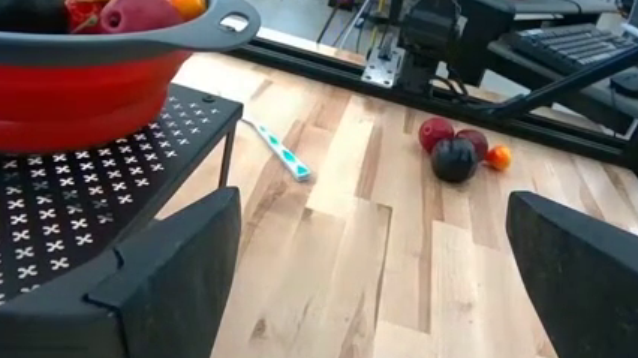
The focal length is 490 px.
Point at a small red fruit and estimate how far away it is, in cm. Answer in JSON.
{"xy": [436, 129], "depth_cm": 52.1}
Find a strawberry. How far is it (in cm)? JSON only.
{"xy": [83, 6], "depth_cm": 24.8}
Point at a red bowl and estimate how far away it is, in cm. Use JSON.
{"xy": [6, 92], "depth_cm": 19.6}
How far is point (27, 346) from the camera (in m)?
0.04
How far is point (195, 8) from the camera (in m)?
0.27
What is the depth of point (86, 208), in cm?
21.9
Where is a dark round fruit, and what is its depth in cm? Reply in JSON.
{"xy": [456, 159], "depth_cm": 47.4}
